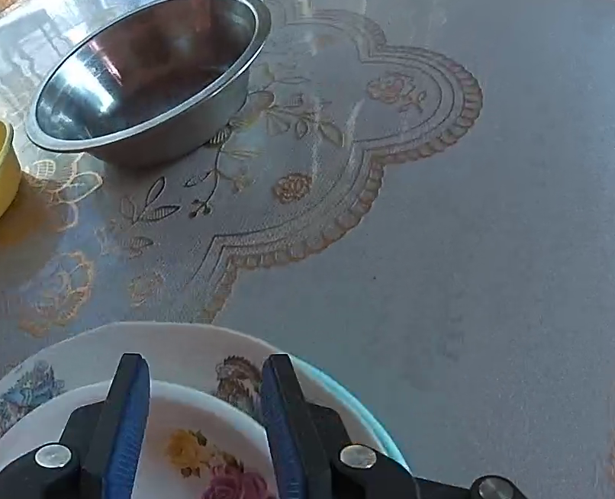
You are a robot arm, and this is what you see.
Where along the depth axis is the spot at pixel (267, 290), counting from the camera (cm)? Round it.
22 centimeters, roughly.
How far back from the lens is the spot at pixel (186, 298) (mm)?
225 millimeters or so.
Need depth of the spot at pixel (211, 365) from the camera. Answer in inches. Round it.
About 6 inches.
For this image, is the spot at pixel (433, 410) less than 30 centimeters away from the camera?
yes
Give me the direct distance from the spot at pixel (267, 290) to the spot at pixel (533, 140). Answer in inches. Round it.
7 inches
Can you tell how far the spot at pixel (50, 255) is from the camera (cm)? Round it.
Estimated at 26 centimeters.
